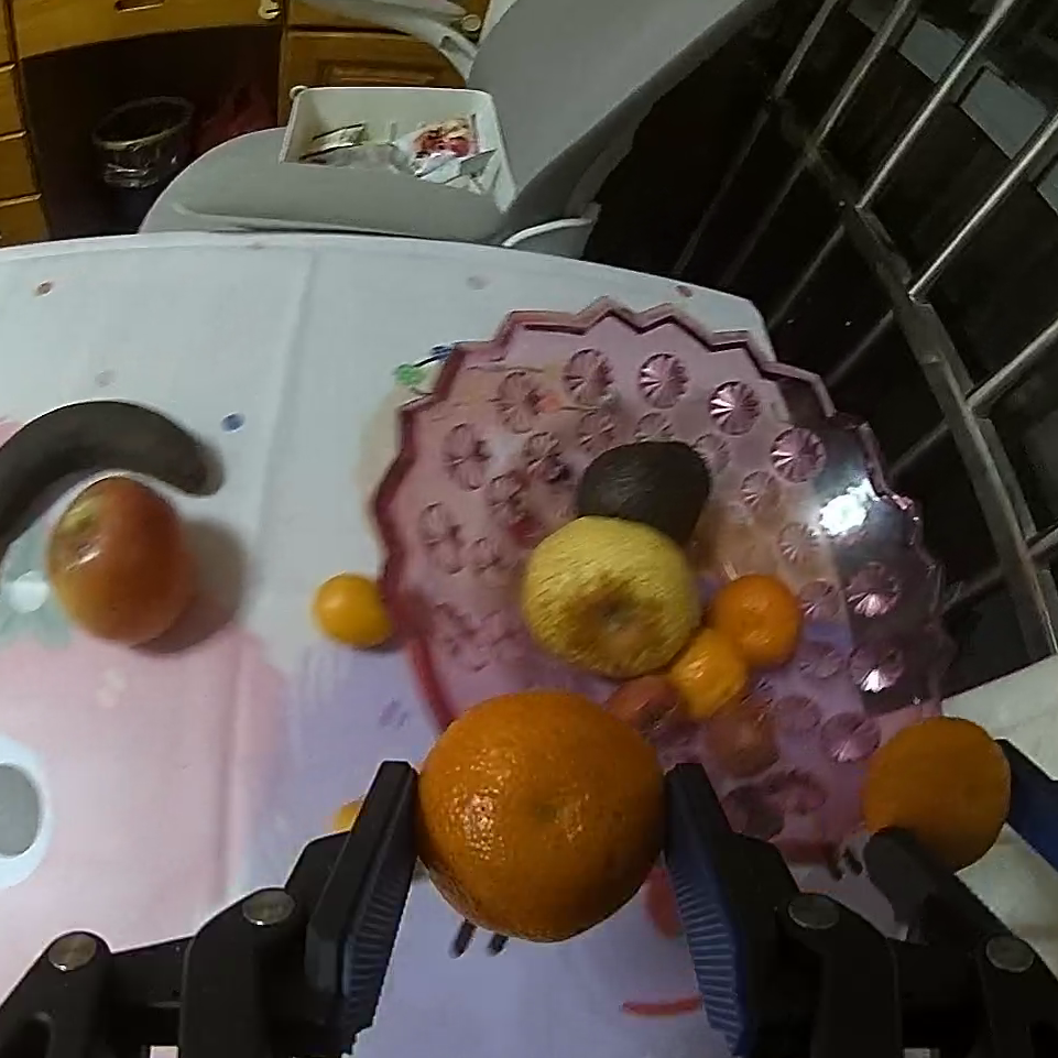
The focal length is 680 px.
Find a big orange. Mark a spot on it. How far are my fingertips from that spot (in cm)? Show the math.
Where the fingertips would meet: at (530, 789), depth ≈ 13.1 cm
Big orange: at (542, 815), depth ≈ 10.2 cm
Forward = object depth − fingertip depth = 10.2 − 13.1 = -2.9 cm
Right of the fingertips ≈ 0.2 cm
Down from the fingertips ≈ -0.3 cm
Straight-line distance = √(forward² + right² + down²) = √((-2.9)² + 0.2² + (-0.3)²) = 2.9 cm
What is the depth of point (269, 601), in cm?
28.8
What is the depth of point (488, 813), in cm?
10.2
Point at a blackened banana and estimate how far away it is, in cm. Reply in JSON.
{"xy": [96, 438], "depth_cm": 26.9}
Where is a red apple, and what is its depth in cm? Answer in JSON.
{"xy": [123, 562], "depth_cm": 22.6}
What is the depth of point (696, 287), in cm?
44.7
